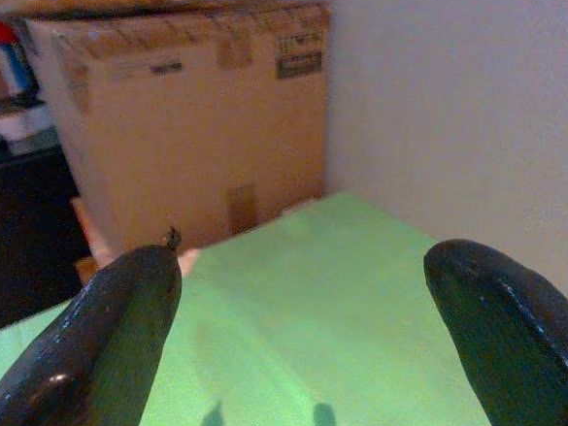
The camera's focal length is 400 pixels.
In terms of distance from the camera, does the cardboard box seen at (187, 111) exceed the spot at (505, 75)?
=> yes
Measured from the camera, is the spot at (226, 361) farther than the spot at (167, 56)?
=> no
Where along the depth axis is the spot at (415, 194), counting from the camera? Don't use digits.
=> five hundred two millimetres
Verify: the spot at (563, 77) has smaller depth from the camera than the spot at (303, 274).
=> yes
